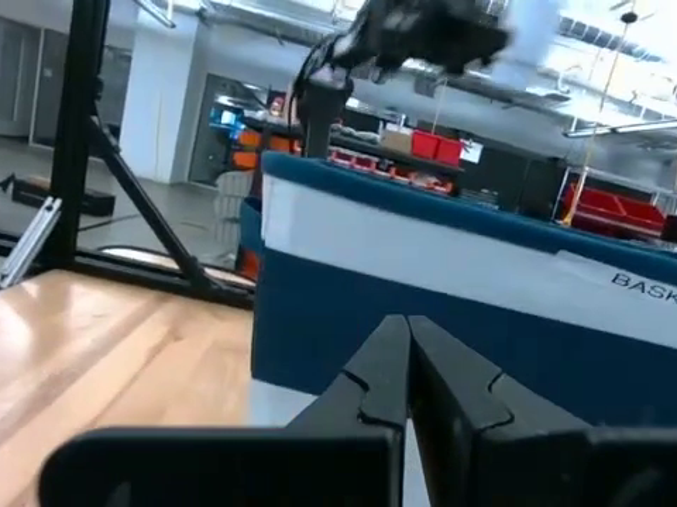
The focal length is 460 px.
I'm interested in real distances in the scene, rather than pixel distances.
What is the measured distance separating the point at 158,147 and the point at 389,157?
12.030 feet

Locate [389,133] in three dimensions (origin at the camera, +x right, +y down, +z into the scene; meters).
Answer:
(0.257, -0.597, 2.279)

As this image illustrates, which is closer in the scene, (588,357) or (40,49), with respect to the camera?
(588,357)

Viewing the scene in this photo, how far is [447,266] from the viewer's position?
18.4 cm

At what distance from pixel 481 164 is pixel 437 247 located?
4.125m

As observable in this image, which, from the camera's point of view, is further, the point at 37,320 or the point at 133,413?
the point at 37,320

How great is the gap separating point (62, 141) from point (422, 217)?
2.239ft

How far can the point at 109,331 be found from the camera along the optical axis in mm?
567

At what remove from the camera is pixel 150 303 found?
0.676 meters

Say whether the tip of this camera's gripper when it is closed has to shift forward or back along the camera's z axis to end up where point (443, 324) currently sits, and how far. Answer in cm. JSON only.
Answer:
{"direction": "forward", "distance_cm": 8.3}

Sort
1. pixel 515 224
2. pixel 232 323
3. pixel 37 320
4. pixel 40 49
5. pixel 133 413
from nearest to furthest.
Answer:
pixel 515 224 → pixel 133 413 → pixel 37 320 → pixel 232 323 → pixel 40 49

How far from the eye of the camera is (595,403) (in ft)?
0.641

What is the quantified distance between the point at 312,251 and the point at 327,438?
0.155 m

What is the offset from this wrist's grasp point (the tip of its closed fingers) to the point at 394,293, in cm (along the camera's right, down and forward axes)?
(0.8, -0.3, 8.2)

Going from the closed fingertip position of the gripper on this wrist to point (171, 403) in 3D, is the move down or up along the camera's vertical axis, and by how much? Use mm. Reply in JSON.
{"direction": "down", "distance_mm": 127}

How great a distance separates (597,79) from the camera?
428.2 centimetres

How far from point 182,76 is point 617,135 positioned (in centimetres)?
454.1

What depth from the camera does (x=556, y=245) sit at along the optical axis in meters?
0.176

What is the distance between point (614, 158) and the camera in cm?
444.0

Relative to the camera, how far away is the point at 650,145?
438.0 centimetres

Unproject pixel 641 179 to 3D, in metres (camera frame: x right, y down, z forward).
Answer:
(3.019, -0.740, 4.433)

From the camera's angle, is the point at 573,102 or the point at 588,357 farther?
the point at 573,102

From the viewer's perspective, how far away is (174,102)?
5.078m

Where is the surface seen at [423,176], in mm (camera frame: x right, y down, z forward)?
(430, -385, 2300)

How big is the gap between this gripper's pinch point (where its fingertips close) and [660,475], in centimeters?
7.5

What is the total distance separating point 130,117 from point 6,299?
5116 mm

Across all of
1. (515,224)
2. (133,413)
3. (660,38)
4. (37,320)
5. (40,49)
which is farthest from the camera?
(40,49)
